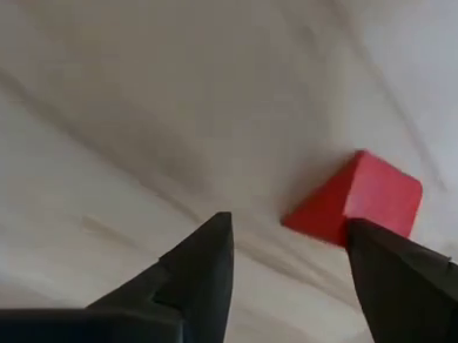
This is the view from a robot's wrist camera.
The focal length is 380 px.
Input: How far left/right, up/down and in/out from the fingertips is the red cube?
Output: 0.019m right, 0.007m up, 0.003m forward.
